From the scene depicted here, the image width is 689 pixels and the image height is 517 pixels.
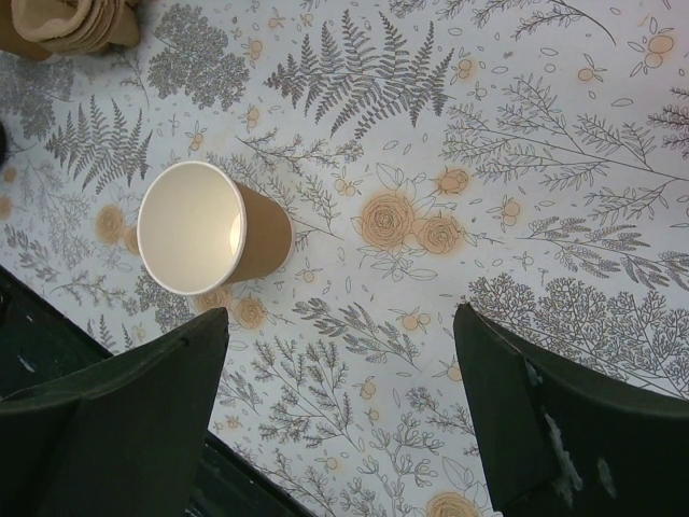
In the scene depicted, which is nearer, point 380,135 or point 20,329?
point 380,135

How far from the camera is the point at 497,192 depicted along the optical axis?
291mm

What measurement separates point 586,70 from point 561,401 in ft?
0.90

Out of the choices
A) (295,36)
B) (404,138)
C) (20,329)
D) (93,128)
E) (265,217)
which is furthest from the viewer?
(20,329)

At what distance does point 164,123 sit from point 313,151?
16.5 centimetres

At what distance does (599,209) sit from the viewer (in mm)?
268

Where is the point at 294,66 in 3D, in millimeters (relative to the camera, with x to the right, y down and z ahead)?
(-42, -165, 352)

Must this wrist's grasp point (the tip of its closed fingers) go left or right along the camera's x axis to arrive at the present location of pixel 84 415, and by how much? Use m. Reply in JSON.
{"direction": "left", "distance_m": 0.041}

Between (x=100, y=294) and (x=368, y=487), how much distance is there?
320 millimetres

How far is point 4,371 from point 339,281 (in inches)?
16.91

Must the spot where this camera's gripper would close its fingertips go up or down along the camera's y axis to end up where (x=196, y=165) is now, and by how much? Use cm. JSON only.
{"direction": "up", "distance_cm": 8.2}

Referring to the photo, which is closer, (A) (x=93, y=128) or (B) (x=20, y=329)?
(A) (x=93, y=128)

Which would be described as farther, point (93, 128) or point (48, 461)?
point (93, 128)

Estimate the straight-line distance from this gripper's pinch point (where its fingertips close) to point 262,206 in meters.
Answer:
0.17

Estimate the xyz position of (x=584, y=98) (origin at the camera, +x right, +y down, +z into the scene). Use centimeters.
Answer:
(15.6, -10.7, 27.3)

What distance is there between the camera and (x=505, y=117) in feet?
0.95

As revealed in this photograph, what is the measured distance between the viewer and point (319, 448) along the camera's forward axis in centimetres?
33.7

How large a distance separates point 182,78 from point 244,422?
12.62 inches

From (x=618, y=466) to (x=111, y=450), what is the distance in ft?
0.28

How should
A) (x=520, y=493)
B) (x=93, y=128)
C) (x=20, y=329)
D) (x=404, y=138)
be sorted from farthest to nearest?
1. (x=20, y=329)
2. (x=93, y=128)
3. (x=404, y=138)
4. (x=520, y=493)

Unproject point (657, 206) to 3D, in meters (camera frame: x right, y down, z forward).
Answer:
(0.192, -0.035, 0.257)

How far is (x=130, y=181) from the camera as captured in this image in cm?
41.7

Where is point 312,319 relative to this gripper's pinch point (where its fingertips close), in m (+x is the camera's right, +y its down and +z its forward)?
(-0.025, 0.026, 0.192)

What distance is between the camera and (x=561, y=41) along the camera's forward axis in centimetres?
27.9

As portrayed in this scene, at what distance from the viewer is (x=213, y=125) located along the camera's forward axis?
38.1 cm

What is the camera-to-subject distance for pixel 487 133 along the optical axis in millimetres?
295

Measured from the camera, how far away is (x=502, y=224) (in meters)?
0.29
